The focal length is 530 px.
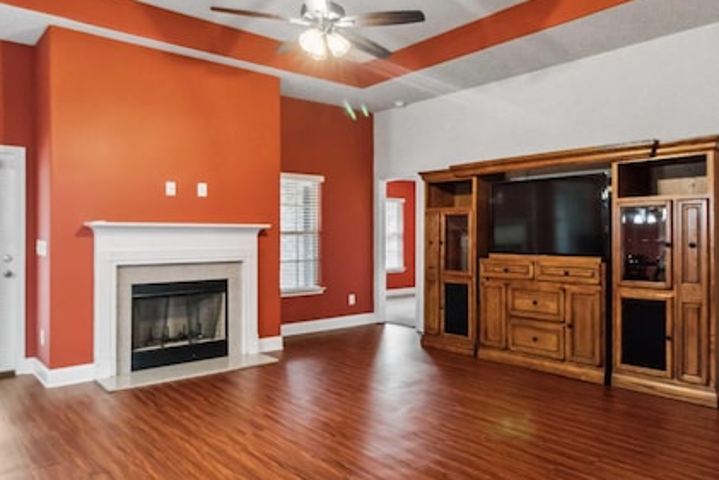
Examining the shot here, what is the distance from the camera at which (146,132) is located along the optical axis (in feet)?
17.3

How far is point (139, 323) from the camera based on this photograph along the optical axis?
5.29m

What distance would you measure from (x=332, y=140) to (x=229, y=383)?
385 centimetres

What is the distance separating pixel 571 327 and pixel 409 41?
3.32 meters

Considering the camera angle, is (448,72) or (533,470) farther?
(448,72)

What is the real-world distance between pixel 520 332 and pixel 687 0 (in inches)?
122

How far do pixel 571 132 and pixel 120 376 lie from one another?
16.1 feet

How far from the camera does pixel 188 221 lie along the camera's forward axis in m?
5.54

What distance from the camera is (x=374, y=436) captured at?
332 cm

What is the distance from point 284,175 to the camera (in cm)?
702

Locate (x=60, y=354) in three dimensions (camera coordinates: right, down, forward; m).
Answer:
(-2.54, 0.99, 4.83)

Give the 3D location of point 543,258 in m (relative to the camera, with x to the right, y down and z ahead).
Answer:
(1.76, 0.18, 4.89)

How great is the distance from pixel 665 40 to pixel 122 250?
5246 millimetres

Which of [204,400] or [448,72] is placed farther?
[448,72]

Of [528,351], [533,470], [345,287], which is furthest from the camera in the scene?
[345,287]

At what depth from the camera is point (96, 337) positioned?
5003 mm

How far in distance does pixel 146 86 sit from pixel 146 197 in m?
1.03

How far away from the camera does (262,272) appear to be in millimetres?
6072

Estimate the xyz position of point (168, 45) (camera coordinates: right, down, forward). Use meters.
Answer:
(-1.73, -1.78, 5.18)

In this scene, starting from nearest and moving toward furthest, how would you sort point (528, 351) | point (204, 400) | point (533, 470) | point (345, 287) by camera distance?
point (533, 470) < point (204, 400) < point (528, 351) < point (345, 287)

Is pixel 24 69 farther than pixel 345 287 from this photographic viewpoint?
No

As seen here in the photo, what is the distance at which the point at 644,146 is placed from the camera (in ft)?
13.5

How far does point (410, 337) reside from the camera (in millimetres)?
6716
